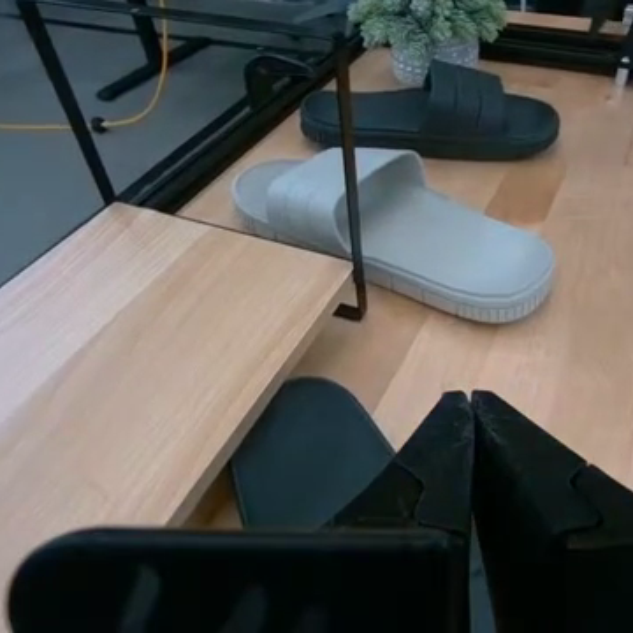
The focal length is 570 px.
Q: the strap @ (465, 111) how wide
Reply in plain English.
A: Close to 6.8cm.
